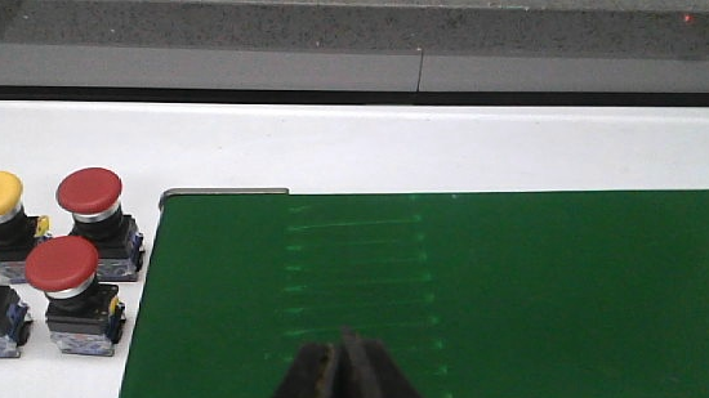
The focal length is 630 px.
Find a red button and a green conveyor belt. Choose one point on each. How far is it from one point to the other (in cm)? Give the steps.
Red button: pixel (90, 189), depth: about 38.3 cm
Green conveyor belt: pixel (560, 299), depth: about 34.0 cm
Difference in the image plane: about 27.5 cm
Depth difference = 38.3 - 34.0 = 4.3 cm
Total distance = sqrt(difference in the image plane^2 + depth difference^2) = sqrt(27.5^2 + 4.3^2) = 27.8 cm
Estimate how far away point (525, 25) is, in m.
0.510
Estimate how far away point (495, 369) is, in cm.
31.0
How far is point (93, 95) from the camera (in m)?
0.571
